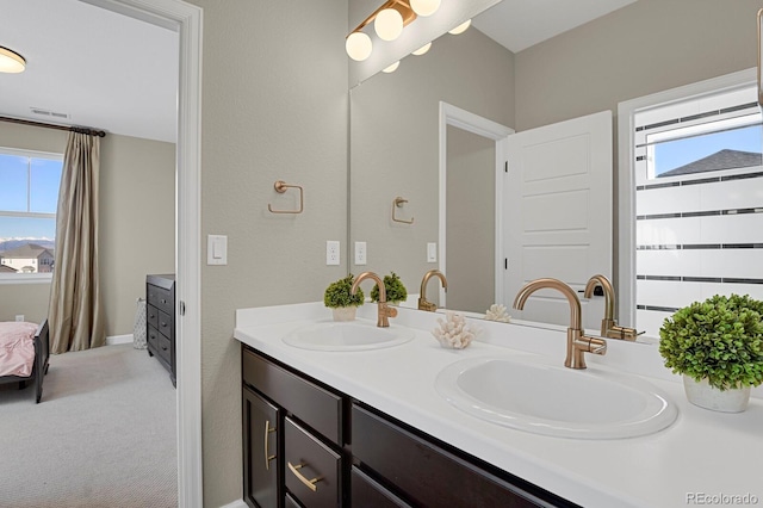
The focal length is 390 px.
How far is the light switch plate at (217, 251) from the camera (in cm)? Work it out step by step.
Edge pixels: (217, 234), (217, 265)
Real span ≈ 12.6 cm
Span in pixels = 265 − 234 = 31 px
Depth = focal length × real span / span in pixels = 390 × 12.6 / 31 = 158.5 cm
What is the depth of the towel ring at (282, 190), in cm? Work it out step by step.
Edge pixels: (267, 205), (304, 205)
Real span ≈ 17.0 cm
Span in pixels = 304 − 267 = 37 px
Depth = focal length × real span / span in pixels = 390 × 17.0 / 37 = 179.2 cm
